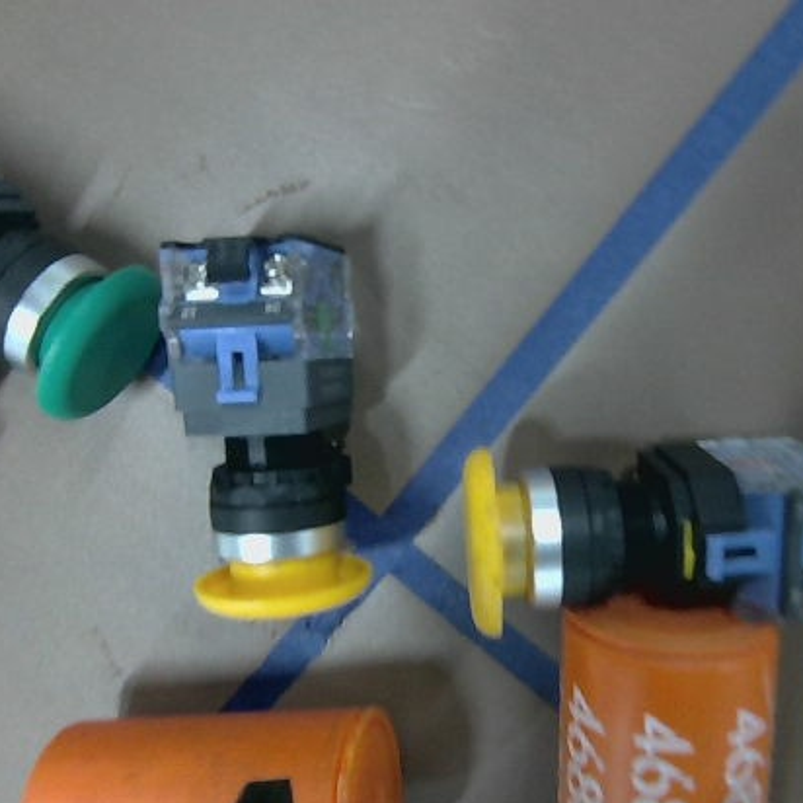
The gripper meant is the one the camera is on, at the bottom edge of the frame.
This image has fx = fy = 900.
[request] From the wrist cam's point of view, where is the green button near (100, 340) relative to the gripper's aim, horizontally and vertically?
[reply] left by 9.5 centimeters / up by 8.1 centimeters
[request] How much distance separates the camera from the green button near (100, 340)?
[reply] about 19.0 centimeters
